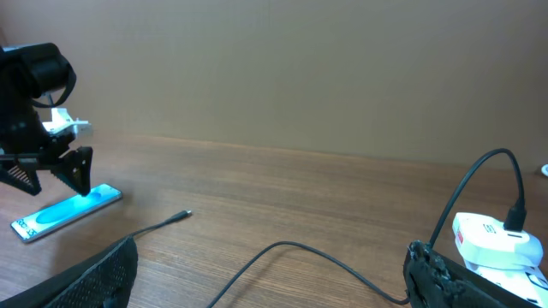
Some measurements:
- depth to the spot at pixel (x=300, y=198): 0.47 m
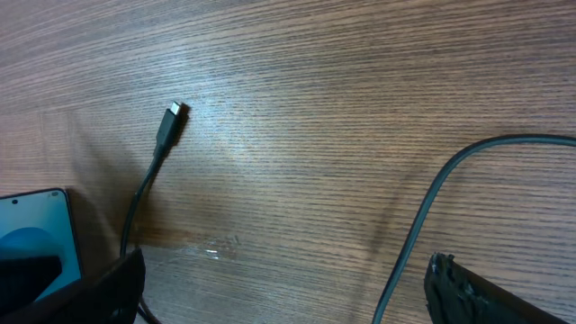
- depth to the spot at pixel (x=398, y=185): 0.15 m
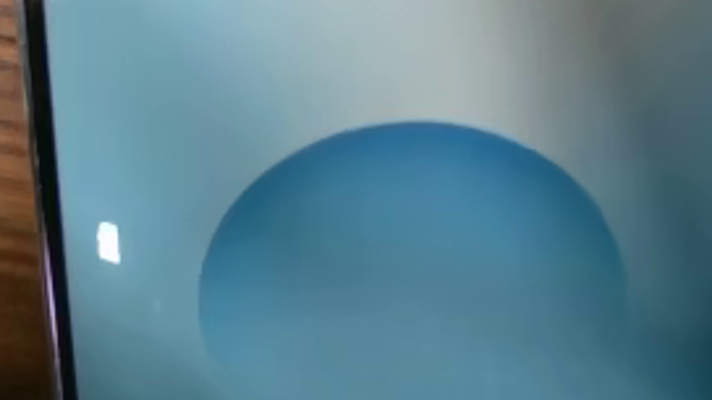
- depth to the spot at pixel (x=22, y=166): 0.09 m
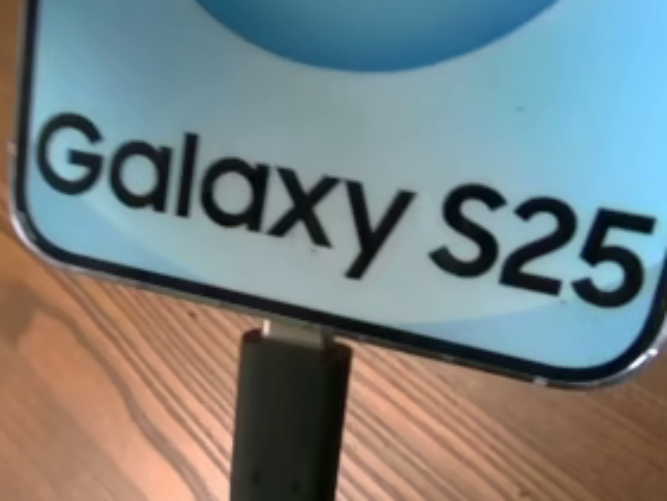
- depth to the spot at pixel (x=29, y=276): 0.51 m
